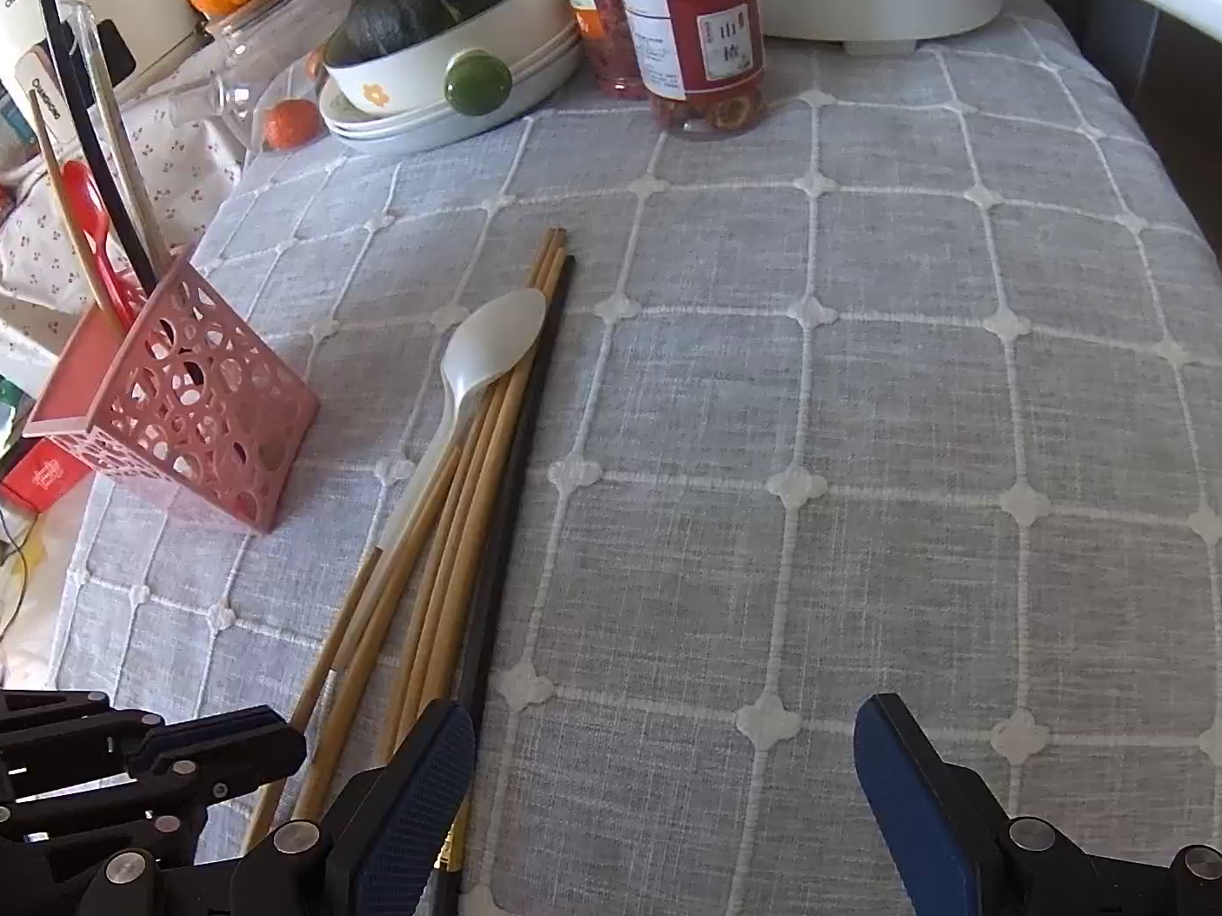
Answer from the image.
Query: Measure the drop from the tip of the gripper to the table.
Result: ~4.2 cm
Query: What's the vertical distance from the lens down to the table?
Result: ~17.3 cm
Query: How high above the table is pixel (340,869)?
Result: ~10.8 cm
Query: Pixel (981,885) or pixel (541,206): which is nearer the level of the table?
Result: pixel (541,206)
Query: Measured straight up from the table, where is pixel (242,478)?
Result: ~2.2 cm
